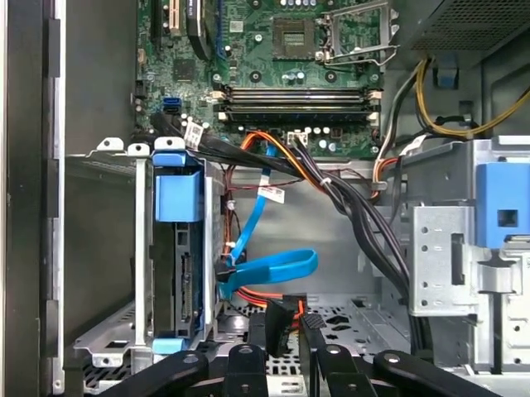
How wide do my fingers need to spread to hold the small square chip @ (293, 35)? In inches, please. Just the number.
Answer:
1.6
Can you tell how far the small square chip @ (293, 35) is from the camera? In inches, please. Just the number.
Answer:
12.8
